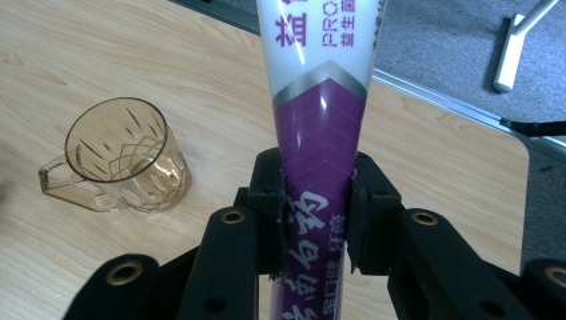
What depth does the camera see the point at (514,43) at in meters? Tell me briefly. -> Maybe 1.257 metres.
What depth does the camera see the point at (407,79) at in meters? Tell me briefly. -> Maybe 1.186 metres.
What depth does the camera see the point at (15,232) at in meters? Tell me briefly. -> Maybe 0.287 metres.
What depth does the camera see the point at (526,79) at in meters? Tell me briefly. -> Maybe 1.221 metres.
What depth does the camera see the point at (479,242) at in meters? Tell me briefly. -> Maybe 0.310 metres.
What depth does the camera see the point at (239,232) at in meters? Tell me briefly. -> Maybe 0.066 metres.
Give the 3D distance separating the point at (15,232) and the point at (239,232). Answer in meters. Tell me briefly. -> About 0.342 metres.
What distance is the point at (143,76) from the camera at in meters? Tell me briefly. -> 0.381 metres.
